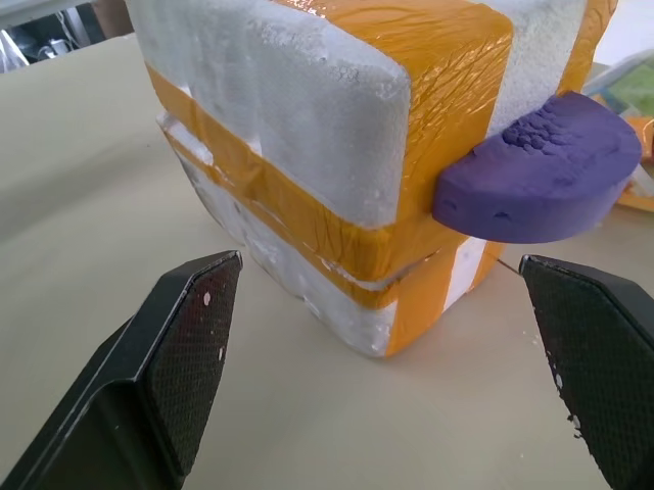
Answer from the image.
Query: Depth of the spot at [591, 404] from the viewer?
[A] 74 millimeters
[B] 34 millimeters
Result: [A]
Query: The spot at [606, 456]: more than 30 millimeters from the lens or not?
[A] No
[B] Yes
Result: [B]
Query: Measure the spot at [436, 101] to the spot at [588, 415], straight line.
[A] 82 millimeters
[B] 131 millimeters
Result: [A]
